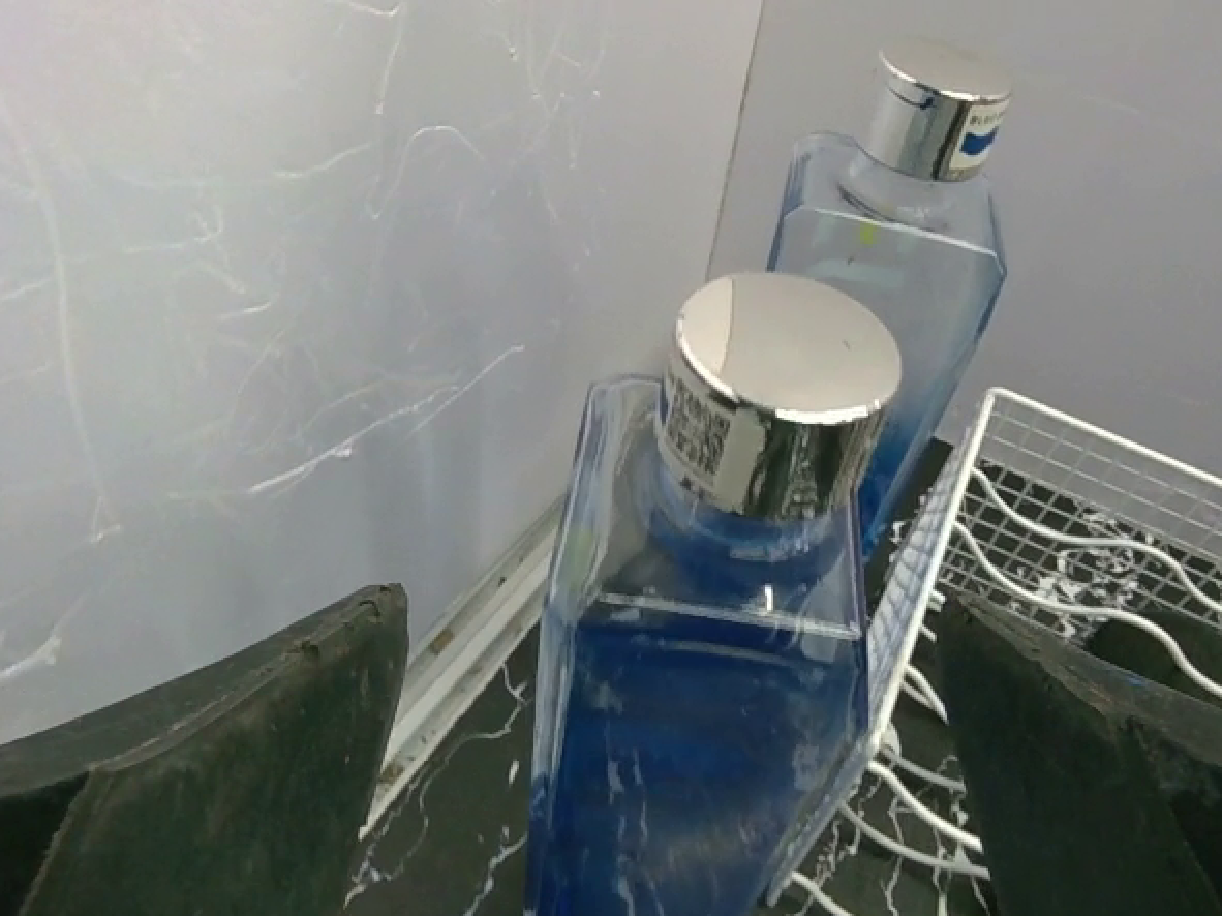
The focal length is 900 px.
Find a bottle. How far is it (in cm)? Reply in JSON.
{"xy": [890, 236], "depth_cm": 22.6}
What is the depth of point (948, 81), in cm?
20.7
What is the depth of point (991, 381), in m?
0.574
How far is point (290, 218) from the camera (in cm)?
26.5
